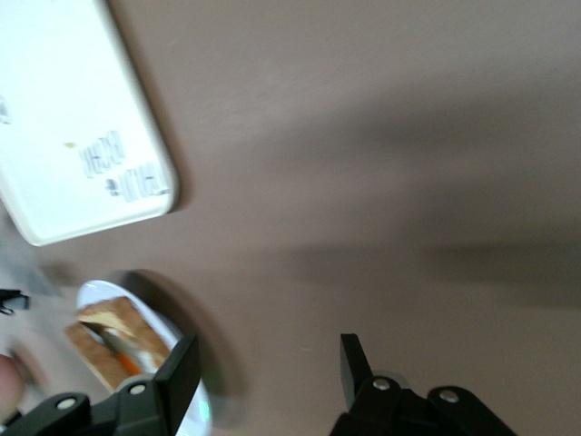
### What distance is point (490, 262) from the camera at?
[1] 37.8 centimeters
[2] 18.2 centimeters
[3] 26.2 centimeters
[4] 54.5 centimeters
[2] 18.2 centimeters

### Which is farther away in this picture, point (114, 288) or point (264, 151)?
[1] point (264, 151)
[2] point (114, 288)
[2] point (114, 288)

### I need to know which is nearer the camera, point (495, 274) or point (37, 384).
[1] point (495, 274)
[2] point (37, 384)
[1] point (495, 274)

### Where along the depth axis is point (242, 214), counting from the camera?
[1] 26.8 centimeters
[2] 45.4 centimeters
[1] 26.8 centimeters

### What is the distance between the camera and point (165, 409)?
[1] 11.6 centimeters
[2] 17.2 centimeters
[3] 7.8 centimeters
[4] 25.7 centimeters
[1] 11.6 centimeters

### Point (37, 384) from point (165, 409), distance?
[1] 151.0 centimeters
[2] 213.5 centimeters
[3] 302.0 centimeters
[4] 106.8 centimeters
[4] 106.8 centimeters

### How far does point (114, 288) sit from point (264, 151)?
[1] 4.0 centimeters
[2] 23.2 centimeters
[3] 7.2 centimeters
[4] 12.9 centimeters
[2] 23.2 centimeters

